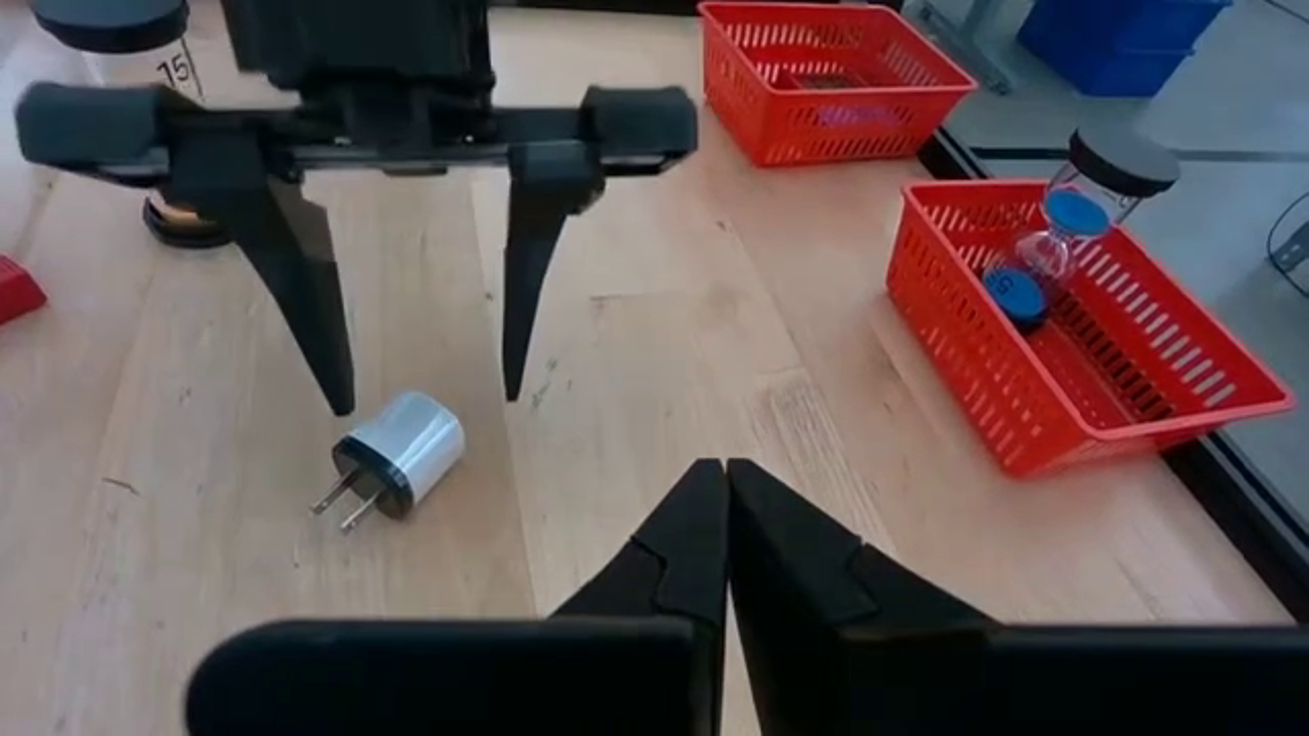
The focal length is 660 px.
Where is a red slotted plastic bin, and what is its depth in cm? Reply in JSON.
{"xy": [1130, 377], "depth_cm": 32.2}
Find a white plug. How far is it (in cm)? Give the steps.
Position in the image: (397, 452)
Opposite edges: (350, 432), (420, 497)
Size in the image = √((420 − 350)² + (497 − 432)²) = 96 px
Actual size ≈ 3.2 cm
Depth = focal length × actual size / size in the image = 660 × 3.2 / 96 = 22.0 cm
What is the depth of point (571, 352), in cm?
29.4
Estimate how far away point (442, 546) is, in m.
0.229
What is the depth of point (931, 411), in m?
0.304
